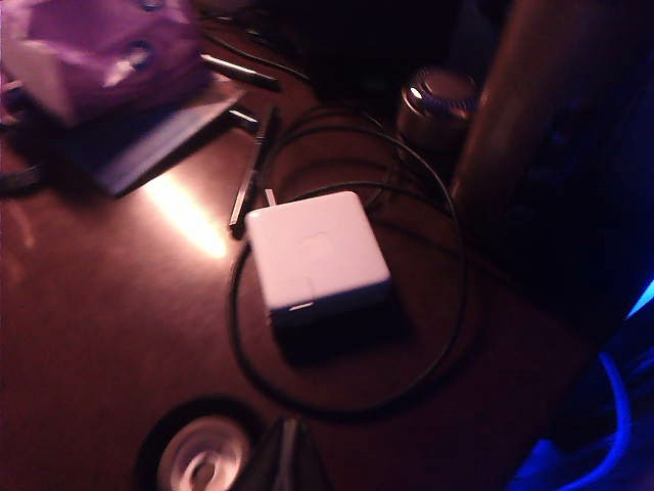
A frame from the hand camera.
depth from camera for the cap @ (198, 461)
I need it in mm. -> 210
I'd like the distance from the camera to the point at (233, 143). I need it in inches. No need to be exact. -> 16
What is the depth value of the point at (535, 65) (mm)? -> 232
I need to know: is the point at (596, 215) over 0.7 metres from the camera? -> no
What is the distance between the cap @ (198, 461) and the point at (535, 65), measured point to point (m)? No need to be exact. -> 0.25
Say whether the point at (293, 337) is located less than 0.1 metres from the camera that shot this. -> no
